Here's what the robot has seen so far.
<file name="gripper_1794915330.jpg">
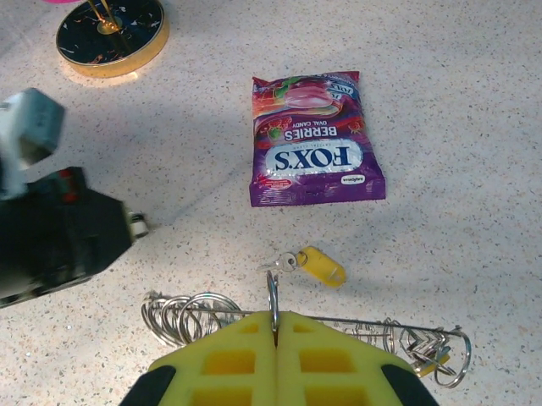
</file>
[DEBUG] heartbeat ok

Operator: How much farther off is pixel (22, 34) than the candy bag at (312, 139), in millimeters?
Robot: 165 mm
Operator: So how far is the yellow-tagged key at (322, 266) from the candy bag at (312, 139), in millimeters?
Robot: 126 mm
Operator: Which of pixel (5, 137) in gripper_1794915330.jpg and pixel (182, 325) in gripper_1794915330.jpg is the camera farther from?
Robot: pixel (182, 325) in gripper_1794915330.jpg
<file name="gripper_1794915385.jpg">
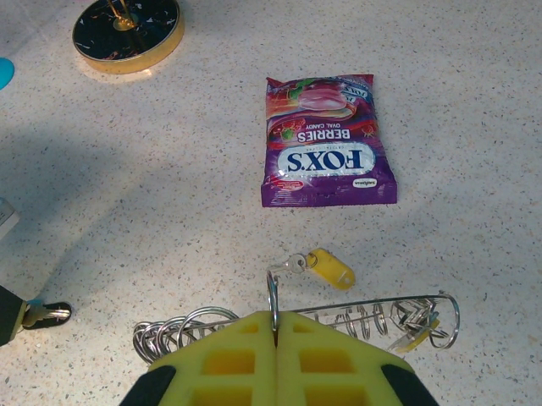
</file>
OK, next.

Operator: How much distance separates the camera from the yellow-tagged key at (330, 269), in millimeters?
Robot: 312 mm
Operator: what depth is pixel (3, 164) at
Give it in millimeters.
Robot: 403 mm
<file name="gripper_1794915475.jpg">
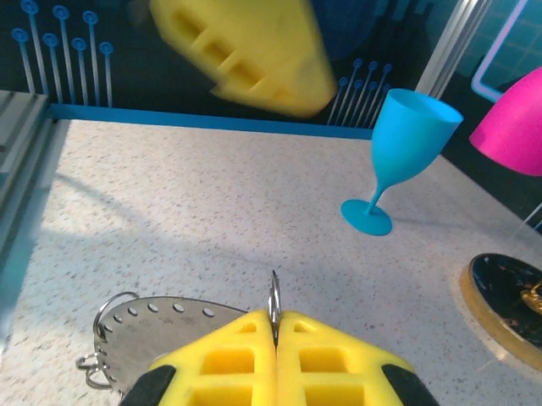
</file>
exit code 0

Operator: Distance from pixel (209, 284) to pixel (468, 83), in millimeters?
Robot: 658 mm
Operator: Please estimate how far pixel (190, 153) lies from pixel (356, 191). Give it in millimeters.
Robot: 260 mm
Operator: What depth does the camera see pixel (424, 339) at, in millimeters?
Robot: 321 mm
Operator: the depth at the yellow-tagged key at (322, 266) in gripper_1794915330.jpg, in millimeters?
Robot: 312 mm
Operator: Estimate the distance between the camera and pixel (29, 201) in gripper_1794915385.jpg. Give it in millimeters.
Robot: 377 mm
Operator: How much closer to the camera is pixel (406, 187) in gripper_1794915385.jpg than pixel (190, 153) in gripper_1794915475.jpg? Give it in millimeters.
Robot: 146 mm
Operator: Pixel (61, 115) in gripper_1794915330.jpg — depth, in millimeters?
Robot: 227 mm
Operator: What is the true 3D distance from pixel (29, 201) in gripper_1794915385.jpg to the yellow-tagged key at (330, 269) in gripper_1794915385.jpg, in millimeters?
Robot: 346 mm
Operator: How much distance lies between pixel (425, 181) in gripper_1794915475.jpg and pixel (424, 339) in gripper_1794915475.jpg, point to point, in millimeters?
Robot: 355 mm
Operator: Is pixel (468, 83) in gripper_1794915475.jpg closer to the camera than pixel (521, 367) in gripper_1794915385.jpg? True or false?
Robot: false
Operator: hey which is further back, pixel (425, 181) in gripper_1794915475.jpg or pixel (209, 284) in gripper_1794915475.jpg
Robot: pixel (425, 181) in gripper_1794915475.jpg
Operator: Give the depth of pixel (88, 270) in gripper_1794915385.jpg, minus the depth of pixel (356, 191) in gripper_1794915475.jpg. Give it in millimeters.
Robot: -179 mm
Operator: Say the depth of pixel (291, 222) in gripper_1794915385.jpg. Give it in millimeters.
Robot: 338 mm
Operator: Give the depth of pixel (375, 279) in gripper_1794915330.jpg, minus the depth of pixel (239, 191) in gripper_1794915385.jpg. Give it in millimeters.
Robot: -53 mm
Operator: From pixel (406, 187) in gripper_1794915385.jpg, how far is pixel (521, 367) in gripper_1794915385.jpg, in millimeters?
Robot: 180 mm
